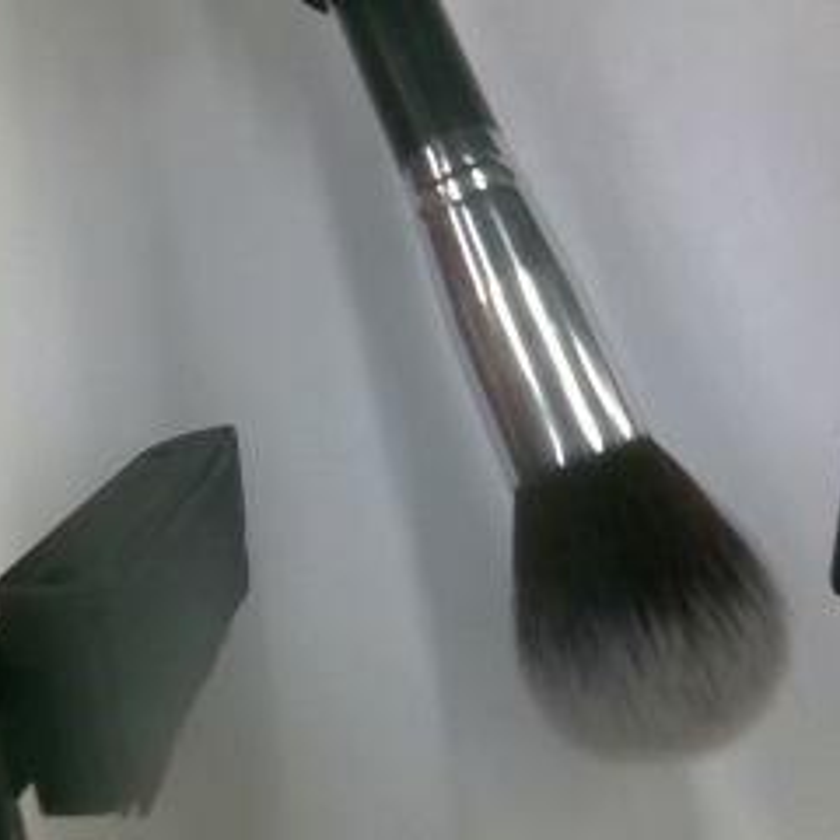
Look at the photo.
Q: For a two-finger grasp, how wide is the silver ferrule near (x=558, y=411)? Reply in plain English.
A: Edge to edge, the silver ferrule near (x=558, y=411) spans 17 mm.
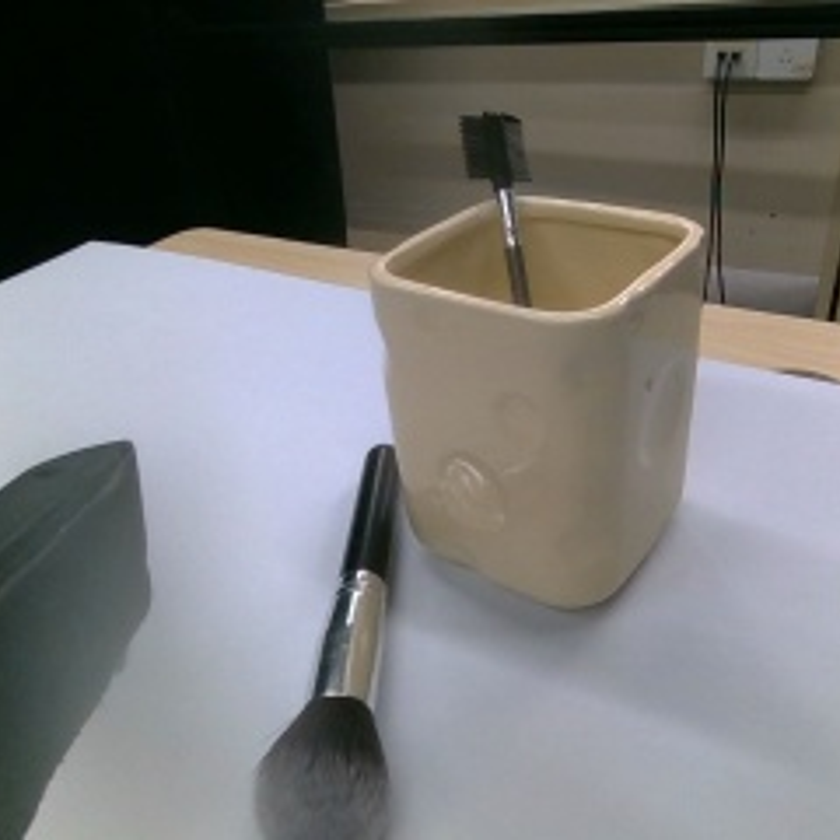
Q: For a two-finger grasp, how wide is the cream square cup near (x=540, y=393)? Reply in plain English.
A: Edge to edge, the cream square cup near (x=540, y=393) spans 95 mm.
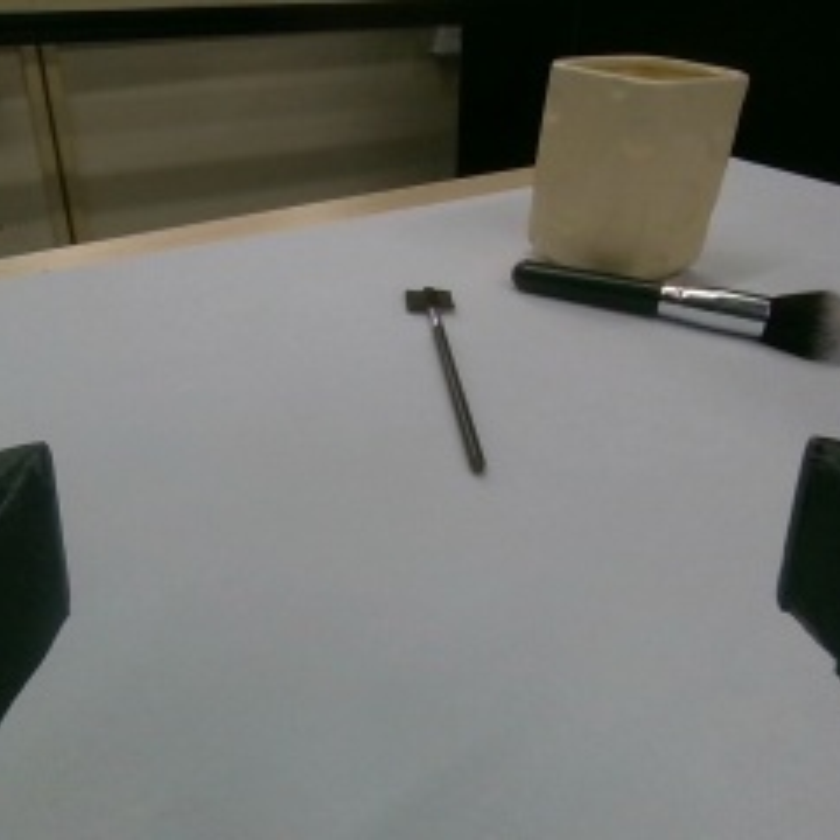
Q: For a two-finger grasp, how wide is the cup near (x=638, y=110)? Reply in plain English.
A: Edge to edge, the cup near (x=638, y=110) spans 96 mm.
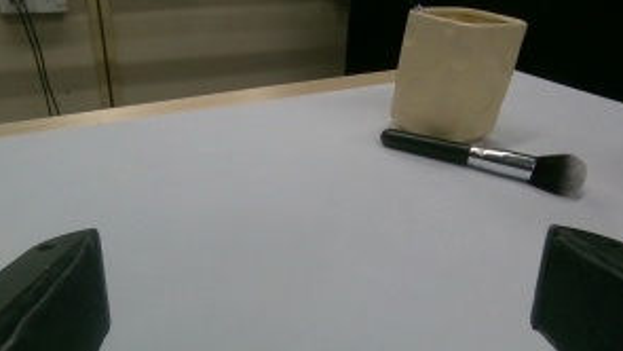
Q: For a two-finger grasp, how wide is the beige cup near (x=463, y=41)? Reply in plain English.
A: Edge to edge, the beige cup near (x=463, y=41) spans 96 mm.
